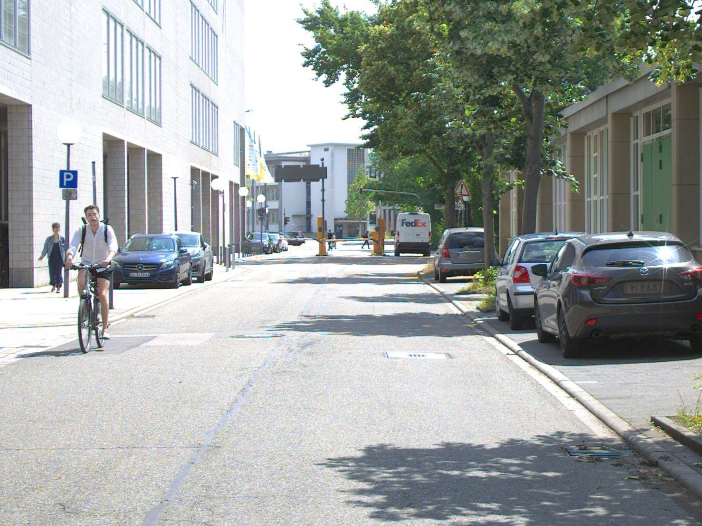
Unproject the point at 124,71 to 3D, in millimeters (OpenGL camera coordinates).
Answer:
(-7730, 6500, -54134)

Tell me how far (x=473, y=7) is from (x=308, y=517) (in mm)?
20298

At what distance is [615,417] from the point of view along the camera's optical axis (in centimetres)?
1301

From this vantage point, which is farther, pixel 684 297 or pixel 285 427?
pixel 684 297

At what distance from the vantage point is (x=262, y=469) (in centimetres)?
1010

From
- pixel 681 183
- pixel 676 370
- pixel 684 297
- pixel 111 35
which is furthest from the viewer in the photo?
pixel 111 35

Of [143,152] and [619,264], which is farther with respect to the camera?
[143,152]

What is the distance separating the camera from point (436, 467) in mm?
10292

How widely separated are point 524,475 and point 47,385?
7378mm

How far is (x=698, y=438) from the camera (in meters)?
11.1

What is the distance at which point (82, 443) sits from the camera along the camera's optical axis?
11590 mm

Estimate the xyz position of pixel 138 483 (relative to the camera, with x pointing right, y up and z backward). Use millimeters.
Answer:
(-1276, -1321, -9554)

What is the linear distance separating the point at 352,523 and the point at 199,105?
70.5 meters

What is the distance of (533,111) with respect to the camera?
3067 cm

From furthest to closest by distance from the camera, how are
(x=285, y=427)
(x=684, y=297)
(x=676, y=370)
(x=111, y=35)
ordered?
(x=111, y=35), (x=684, y=297), (x=676, y=370), (x=285, y=427)

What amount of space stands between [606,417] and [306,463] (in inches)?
152

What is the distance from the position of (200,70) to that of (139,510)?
70.5 meters

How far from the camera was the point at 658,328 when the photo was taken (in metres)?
17.9

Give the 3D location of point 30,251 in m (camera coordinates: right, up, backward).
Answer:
(-8.36, 0.30, -41.38)

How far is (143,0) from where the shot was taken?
192ft

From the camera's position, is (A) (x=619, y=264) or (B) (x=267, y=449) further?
(A) (x=619, y=264)

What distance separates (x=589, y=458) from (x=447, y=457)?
995 millimetres

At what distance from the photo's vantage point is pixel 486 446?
449 inches
